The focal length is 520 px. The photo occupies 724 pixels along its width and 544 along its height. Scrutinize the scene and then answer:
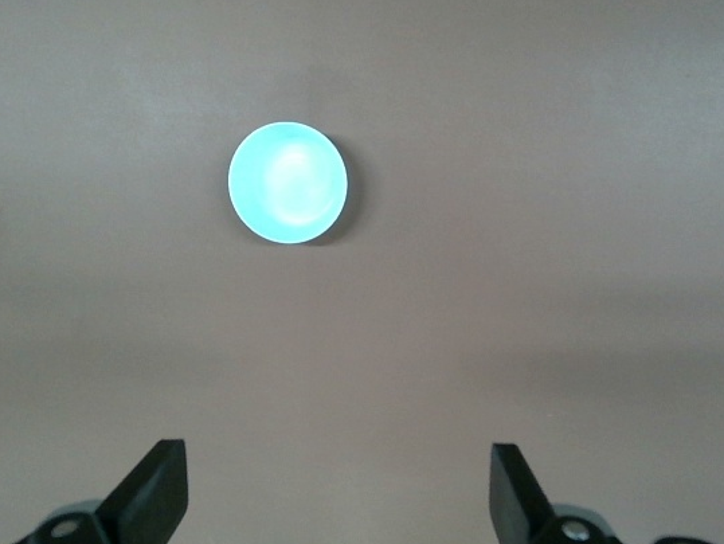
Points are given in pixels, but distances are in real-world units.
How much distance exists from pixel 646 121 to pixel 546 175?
4.45 inches

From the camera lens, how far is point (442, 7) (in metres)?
0.514

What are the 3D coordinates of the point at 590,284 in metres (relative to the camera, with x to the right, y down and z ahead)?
(0.246, 0.013, 0.551)

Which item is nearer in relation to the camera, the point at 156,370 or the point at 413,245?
the point at 413,245

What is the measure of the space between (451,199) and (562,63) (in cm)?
17.4

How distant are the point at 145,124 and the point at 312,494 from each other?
1.526ft

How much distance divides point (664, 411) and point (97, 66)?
72.5 centimetres

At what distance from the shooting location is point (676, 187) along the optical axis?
525 millimetres

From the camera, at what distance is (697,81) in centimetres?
50.4

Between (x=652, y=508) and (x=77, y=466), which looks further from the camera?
(x=77, y=466)

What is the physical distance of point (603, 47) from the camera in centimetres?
50.7

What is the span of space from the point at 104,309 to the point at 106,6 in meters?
0.329

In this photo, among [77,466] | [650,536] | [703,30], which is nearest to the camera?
[703,30]

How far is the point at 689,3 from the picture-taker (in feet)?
1.616

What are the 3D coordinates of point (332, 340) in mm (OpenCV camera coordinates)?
(-33, 77, 589)

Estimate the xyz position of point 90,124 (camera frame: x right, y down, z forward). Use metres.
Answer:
(-0.294, -0.161, 0.568)

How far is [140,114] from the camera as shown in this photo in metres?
0.561

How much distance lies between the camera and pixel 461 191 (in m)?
0.546

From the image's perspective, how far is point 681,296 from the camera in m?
0.545

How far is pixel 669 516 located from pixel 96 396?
0.689 meters

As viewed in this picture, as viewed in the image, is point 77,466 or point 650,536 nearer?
point 650,536

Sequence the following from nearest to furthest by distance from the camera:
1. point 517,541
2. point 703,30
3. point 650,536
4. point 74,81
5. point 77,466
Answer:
point 517,541
point 703,30
point 74,81
point 650,536
point 77,466

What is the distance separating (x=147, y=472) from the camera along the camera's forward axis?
13.1cm
